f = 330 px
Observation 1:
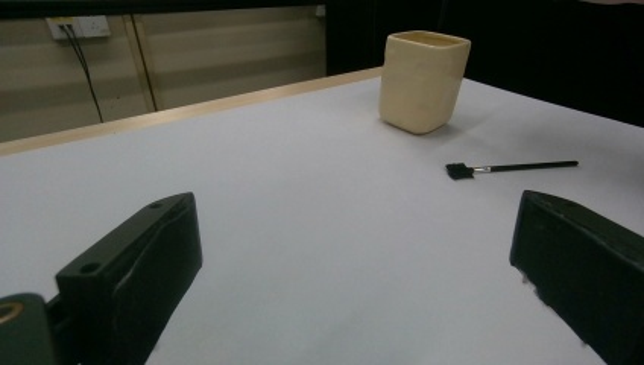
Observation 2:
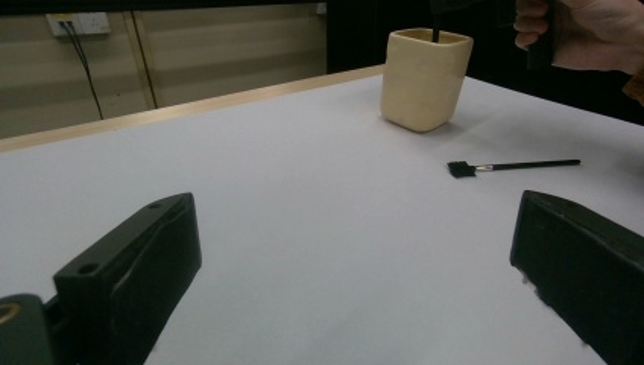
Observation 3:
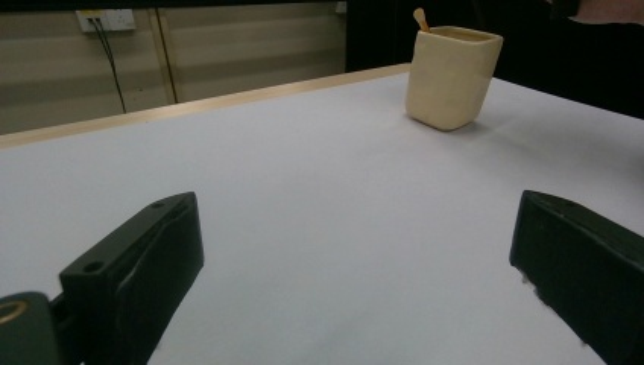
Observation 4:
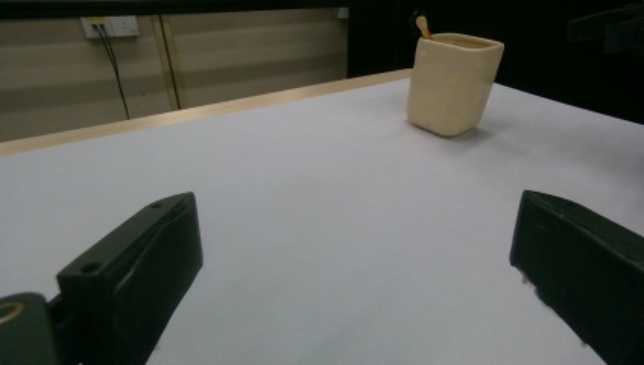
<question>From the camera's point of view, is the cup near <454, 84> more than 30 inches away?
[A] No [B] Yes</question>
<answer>[A] No</answer>
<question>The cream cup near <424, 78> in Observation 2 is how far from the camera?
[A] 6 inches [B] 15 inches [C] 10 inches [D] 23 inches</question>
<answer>[B] 15 inches</answer>
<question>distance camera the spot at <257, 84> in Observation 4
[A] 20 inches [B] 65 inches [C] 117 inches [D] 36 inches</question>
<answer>[B] 65 inches</answer>
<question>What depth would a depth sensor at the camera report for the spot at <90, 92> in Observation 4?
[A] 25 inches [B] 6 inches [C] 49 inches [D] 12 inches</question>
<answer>[C] 49 inches</answer>
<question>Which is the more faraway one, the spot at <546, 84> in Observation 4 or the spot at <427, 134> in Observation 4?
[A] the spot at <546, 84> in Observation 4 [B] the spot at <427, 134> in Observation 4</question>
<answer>[A] the spot at <546, 84> in Observation 4</answer>
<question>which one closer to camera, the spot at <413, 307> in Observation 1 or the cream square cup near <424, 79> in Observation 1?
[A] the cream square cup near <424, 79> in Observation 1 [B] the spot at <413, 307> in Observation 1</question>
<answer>[B] the spot at <413, 307> in Observation 1</answer>
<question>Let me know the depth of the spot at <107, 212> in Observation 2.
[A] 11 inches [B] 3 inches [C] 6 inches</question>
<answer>[A] 11 inches</answer>
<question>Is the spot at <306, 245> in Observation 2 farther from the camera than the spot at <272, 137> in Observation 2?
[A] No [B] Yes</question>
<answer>[A] No</answer>
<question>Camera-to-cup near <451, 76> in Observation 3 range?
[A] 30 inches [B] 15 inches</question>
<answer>[B] 15 inches</answer>
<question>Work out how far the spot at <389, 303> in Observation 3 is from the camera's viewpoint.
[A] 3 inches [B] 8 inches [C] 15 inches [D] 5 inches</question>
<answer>[B] 8 inches</answer>
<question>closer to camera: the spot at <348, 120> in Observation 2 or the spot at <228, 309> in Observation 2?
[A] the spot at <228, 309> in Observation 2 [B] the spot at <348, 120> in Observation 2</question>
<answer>[A] the spot at <228, 309> in Observation 2</answer>
